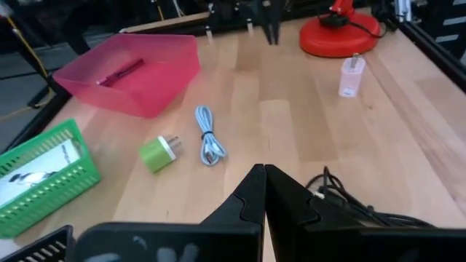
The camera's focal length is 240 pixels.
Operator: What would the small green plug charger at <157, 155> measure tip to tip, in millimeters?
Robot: The real-world length of the small green plug charger at <157, 155> comes to approximately 55 mm.
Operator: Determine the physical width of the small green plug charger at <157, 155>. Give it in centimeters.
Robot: The width across the small green plug charger at <157, 155> works out to 3.8 cm.
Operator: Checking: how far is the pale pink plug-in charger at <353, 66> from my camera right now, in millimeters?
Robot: The pale pink plug-in charger at <353, 66> appears at a camera distance of 335 mm.
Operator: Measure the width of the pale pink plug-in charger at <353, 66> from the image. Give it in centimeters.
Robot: In reality, the pale pink plug-in charger at <353, 66> is 2.7 cm wide.
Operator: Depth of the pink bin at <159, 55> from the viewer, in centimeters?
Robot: Seen from the camera, the pink bin at <159, 55> lies at a depth of 54.7 cm.
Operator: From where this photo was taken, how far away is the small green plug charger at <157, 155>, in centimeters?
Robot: The small green plug charger at <157, 155> is at a depth of 31.5 cm.
